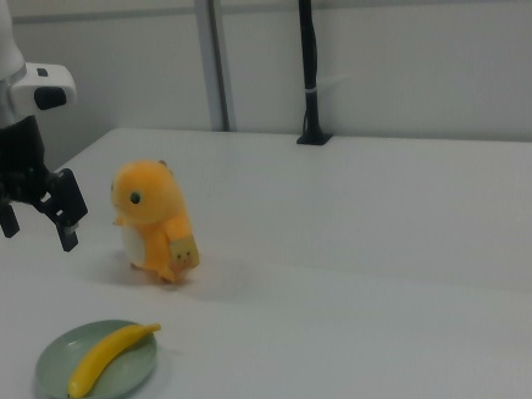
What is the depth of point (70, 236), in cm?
86.4
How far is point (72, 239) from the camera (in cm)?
86.9
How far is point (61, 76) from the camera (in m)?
0.79
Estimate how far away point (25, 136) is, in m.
0.79
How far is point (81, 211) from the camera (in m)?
0.84
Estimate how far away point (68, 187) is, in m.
0.82
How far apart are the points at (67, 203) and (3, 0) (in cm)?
21.5
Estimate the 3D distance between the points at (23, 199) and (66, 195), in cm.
6.5
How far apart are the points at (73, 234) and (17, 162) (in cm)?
11.1
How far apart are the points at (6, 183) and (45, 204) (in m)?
0.05
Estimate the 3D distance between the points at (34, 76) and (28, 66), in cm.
2.7
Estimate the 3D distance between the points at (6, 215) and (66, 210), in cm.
11.9
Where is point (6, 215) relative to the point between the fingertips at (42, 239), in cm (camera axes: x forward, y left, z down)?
0.0, 4.3, -3.0
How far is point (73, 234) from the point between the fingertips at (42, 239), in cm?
5.9
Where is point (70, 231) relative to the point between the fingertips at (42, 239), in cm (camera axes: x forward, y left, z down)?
-4.5, -4.3, -0.7
